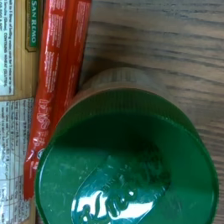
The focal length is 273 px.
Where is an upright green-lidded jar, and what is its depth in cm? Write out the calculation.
Pixel: (127, 153)
Edges: (45, 148), (205, 148)
Apparent size = 205 - 45 = 160 px
True size ~ 5.5 cm
Distance = focal length * true size / apparent size = 273 * 5.5 / 160 = 9.4 cm
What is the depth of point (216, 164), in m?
0.180
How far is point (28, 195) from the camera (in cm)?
17.0
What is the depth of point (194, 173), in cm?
9.3
